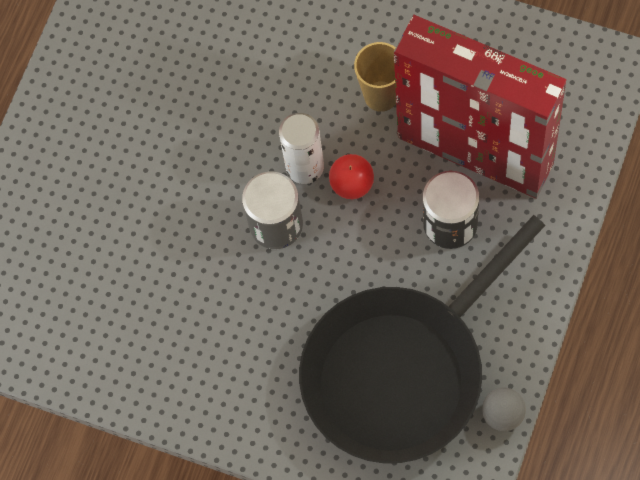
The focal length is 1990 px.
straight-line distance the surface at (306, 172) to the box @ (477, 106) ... 0.3 m
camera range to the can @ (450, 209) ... 2.6 m
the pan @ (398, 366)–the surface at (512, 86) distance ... 0.4 m
